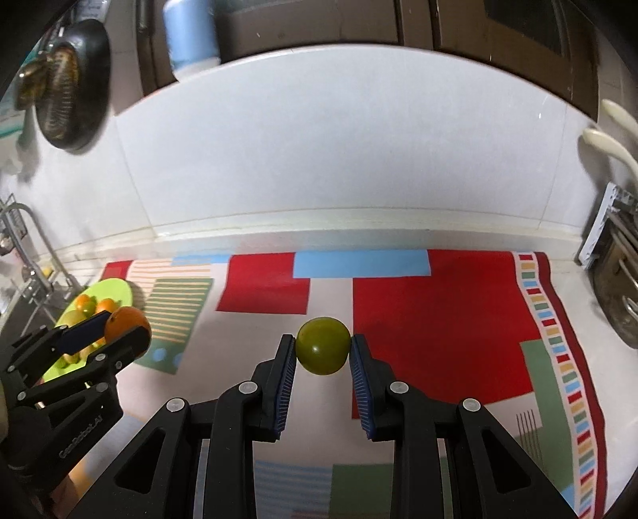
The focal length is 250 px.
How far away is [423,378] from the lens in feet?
0.597

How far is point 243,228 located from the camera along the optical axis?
297 mm

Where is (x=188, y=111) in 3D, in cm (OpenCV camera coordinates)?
(-14.8, -18.1, 19.8)

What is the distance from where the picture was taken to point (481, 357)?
18.4cm

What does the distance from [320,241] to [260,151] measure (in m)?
0.125

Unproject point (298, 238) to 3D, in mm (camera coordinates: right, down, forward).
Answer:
(-28, -44, 290)

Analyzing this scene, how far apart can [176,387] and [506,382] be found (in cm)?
30.7

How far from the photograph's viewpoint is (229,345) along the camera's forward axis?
0.222 meters

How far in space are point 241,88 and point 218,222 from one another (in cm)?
17.3

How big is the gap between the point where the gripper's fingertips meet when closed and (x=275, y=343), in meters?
0.108

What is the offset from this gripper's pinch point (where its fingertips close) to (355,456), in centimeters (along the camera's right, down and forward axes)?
(2.3, 9.5, 1.3)

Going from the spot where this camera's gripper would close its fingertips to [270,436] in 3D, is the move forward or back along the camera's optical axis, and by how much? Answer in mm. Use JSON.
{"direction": "back", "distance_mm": 69}

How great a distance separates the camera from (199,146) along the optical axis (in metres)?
0.229

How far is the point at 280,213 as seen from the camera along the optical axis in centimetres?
28.7

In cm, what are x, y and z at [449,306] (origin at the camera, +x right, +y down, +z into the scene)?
(13.1, 3.2, 22.8)

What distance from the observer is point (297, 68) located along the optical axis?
0.172 meters

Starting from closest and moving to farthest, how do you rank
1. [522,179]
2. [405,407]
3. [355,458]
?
[405,407] < [355,458] < [522,179]

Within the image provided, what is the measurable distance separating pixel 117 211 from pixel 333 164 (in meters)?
0.351

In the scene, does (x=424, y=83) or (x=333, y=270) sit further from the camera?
(x=333, y=270)

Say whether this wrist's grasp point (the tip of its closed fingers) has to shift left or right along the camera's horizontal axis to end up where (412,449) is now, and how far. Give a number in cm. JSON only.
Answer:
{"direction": "right", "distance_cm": 2.1}

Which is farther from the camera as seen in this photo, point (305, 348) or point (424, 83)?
point (424, 83)

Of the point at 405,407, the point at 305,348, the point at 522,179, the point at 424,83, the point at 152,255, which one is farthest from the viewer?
the point at 152,255

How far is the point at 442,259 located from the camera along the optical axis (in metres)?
0.263

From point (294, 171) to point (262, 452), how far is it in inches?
10.55

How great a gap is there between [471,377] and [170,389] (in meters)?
0.278

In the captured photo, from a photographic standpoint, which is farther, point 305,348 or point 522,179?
point 522,179

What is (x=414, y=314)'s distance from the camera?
9.01 inches
